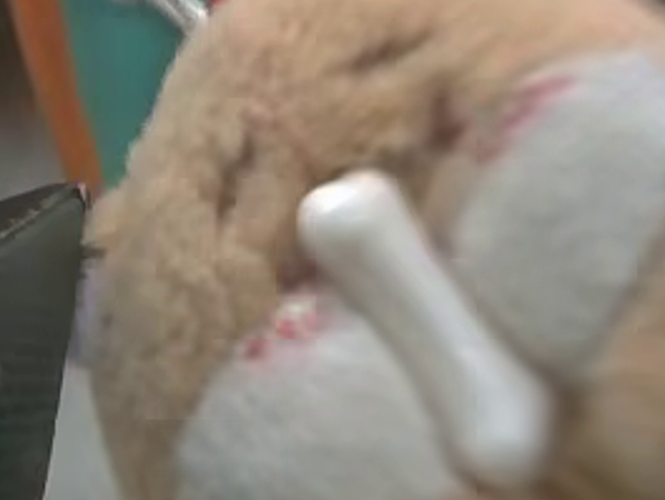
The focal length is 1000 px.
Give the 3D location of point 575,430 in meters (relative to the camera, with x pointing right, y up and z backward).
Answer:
(0.017, -0.013, -0.071)

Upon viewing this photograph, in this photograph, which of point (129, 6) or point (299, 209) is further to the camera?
point (129, 6)

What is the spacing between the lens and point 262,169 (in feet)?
0.259

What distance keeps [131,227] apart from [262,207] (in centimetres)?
1.3

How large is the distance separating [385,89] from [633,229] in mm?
21

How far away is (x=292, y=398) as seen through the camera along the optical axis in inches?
2.93

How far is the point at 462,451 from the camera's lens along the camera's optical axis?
0.071 meters

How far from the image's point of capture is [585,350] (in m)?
0.071

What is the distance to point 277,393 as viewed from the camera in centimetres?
7.5

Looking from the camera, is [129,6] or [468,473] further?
[129,6]

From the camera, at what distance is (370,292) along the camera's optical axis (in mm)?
74

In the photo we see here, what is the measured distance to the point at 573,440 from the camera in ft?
0.234

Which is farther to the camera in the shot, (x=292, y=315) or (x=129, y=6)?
(x=129, y=6)

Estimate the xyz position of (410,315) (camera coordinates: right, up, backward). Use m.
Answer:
(0.006, -0.005, -0.073)

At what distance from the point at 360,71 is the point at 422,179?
1.0cm

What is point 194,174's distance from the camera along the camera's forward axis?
81 millimetres

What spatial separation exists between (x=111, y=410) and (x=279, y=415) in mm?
18

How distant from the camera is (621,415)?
0.229 feet

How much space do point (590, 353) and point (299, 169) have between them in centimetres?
2.6

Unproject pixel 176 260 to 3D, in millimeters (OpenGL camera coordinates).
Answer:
(-13, -1, -81)
